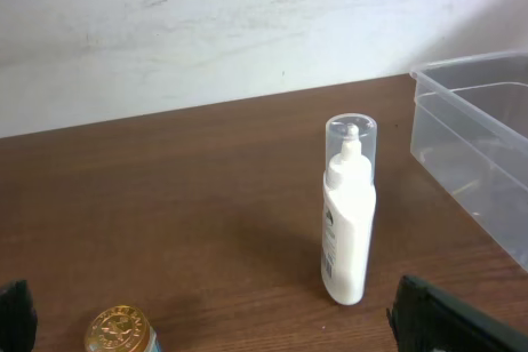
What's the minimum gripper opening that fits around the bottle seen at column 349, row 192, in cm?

3.0

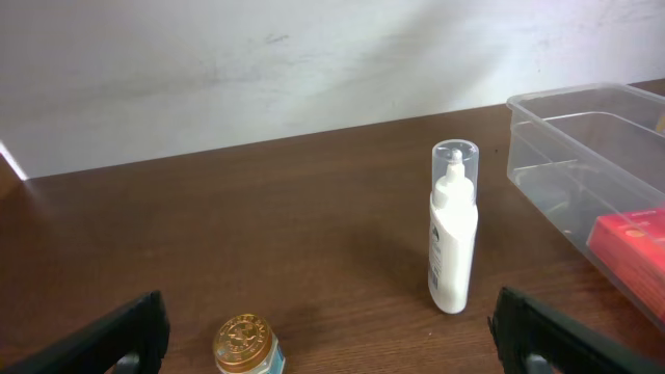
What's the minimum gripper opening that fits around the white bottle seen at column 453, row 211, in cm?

3.0

